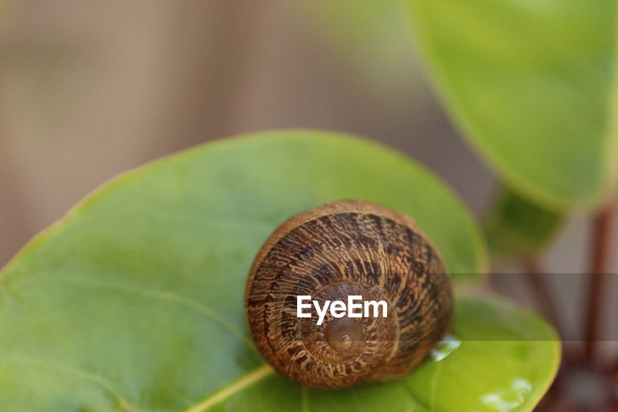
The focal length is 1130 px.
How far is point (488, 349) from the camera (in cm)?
15.4
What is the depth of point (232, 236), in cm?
15.5
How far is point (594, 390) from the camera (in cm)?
20.3
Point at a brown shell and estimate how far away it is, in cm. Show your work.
Pixel: (342, 274)
Endpoints: (246, 310), (449, 282)
Span in the image = √((449 - 246)² + (310 - 282)²) = 205 px
True span ≈ 2.7 cm
Depth = focal length × true span / span in the image = 1130 × 2.7 / 205 = 14.9 cm
